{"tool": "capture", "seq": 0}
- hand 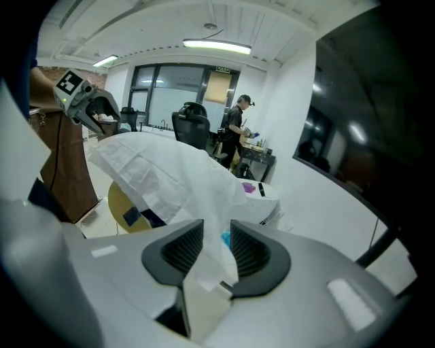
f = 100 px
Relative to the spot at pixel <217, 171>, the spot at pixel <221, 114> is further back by 2.33 m.
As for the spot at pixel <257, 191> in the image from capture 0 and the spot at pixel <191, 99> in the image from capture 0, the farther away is the spot at pixel <191, 99> in the image from capture 0.
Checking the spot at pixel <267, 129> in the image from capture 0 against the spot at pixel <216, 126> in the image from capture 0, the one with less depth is the spot at pixel <267, 129> in the image from capture 0.
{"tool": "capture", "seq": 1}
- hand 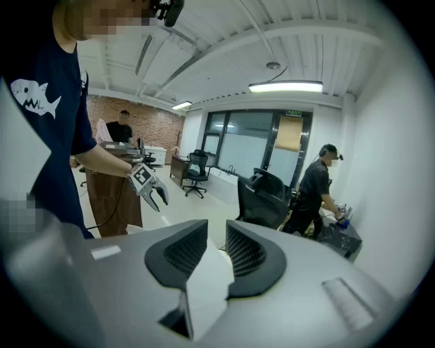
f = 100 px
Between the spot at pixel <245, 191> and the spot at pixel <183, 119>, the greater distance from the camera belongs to the spot at pixel <183, 119>.
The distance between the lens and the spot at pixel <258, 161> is 2.70 m.
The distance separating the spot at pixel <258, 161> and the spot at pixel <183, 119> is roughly 4.02 m.
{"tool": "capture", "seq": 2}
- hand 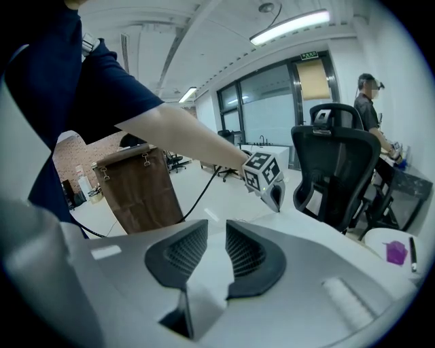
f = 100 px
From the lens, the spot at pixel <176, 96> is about 3.39 m away.
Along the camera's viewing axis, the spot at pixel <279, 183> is 0.28 m out.
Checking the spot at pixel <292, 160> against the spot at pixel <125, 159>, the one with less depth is the spot at pixel <125, 159>.
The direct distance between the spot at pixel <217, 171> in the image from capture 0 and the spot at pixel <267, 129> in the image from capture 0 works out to 1.90 m.
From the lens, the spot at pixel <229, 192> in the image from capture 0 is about 0.33 m away.
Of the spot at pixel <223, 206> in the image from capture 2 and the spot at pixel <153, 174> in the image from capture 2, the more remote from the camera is the spot at pixel <223, 206> in the image from capture 2.
